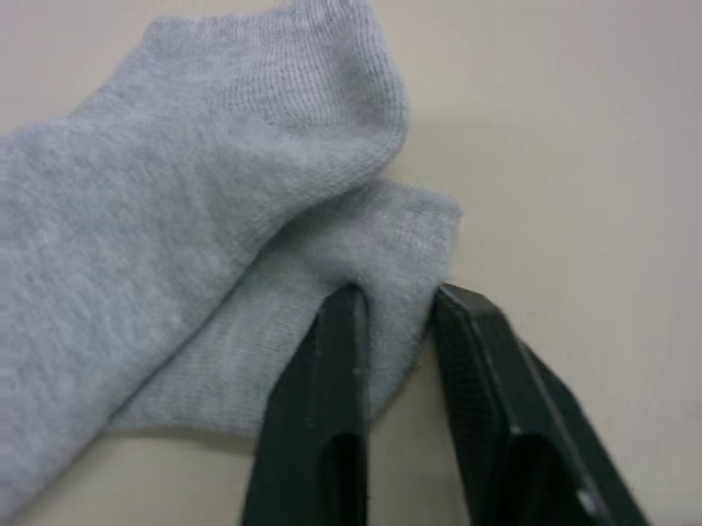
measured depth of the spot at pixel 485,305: 0.077 m
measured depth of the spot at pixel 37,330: 0.082 m
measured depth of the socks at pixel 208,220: 0.086 m
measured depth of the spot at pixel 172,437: 0.086 m
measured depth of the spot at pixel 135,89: 0.117 m
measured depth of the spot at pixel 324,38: 0.108 m
